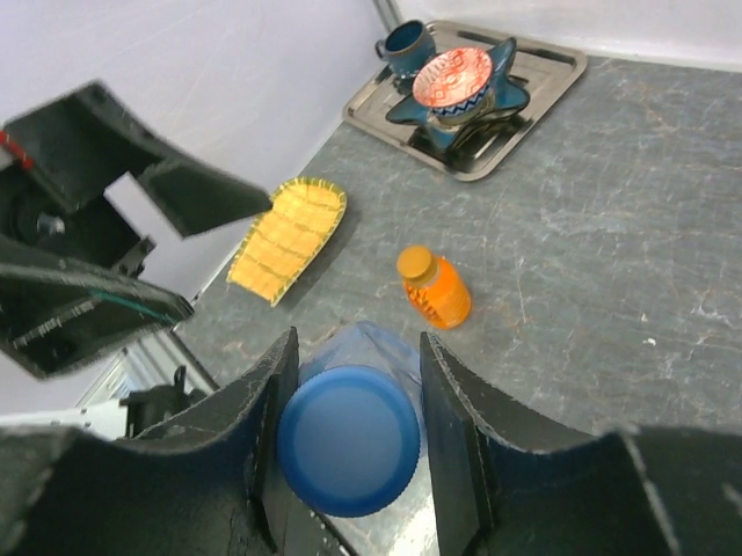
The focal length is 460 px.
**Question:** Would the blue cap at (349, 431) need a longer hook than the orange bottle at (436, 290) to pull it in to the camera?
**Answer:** no

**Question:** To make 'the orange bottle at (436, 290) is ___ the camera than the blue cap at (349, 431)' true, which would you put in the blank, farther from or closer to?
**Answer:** farther from

